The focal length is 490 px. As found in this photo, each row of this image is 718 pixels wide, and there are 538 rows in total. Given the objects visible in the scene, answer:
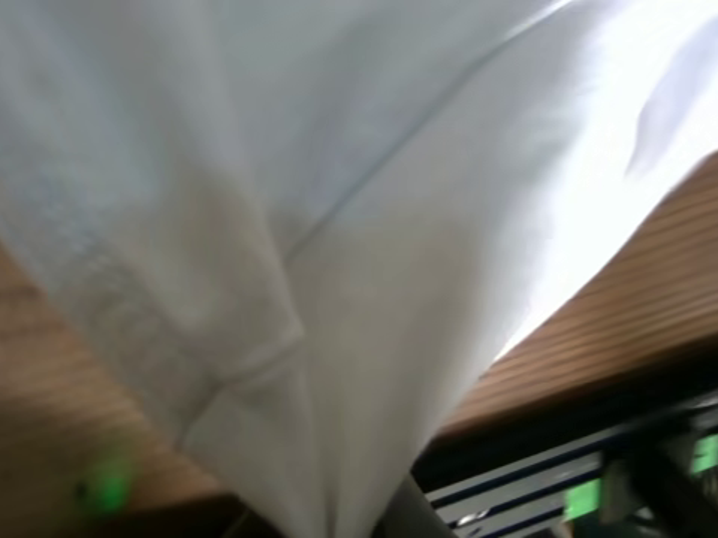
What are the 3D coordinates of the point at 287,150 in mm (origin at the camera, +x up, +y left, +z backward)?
(34, 21, -139)

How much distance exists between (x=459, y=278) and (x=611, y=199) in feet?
0.193

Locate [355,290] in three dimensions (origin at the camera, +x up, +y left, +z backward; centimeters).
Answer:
(-0.7, 0.1, -16.4)

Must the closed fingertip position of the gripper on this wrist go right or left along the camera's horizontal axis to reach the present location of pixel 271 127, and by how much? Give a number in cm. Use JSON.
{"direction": "left", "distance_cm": 2.0}

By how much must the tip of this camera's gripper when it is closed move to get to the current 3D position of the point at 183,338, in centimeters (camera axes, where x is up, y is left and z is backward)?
(1.1, 5.3, -6.2)

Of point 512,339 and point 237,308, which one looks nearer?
point 237,308

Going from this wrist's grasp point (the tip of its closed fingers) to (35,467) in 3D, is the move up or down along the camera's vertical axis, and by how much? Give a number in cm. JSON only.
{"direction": "down", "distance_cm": 3.9}

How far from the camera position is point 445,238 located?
0.164 meters

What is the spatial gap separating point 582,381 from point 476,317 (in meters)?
0.075

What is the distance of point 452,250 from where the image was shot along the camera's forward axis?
0.547 feet

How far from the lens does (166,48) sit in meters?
0.118

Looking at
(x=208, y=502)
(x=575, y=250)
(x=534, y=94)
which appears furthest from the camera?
(x=208, y=502)

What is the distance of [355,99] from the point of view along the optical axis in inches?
5.37

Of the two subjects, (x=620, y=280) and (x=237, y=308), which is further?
(x=620, y=280)

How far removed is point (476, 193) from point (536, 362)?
3.48 inches

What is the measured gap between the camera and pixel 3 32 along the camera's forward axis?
110mm

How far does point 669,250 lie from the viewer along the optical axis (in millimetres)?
194

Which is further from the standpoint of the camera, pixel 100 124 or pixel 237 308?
pixel 237 308

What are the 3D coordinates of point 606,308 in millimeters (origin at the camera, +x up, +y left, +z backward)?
(-16, -101, -202)

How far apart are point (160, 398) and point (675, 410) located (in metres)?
0.212

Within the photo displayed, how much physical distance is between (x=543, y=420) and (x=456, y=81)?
0.154 m

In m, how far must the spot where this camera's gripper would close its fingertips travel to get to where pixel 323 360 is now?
0.079

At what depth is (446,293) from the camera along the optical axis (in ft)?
0.571

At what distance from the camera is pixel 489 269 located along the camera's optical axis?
174 millimetres

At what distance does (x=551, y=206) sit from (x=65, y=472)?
201 mm

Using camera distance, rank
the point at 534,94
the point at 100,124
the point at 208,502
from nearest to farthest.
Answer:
1. the point at 100,124
2. the point at 534,94
3. the point at 208,502

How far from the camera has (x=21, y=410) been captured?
0.521 feet
